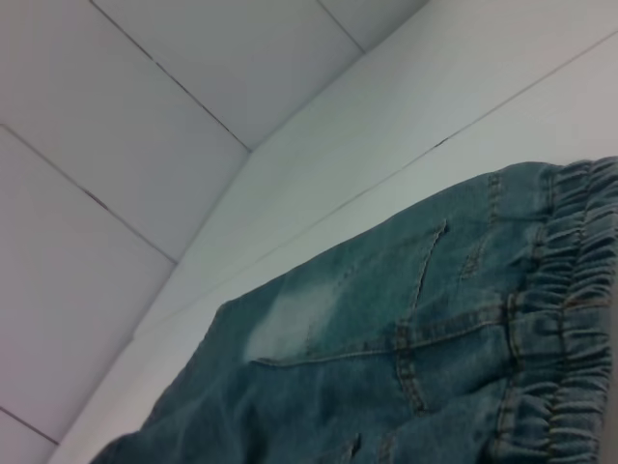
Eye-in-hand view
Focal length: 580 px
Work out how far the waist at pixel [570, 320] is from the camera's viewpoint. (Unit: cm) I'd estimate 27.4 centimetres.
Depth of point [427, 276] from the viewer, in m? Estimated at 0.398 metres.
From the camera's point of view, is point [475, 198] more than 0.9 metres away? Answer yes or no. no
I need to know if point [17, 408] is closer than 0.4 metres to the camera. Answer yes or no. no
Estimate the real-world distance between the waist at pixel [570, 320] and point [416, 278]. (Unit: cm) About 14.2 centimetres, straight-line.
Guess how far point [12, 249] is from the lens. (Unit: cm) 98.9 centimetres, roughly.
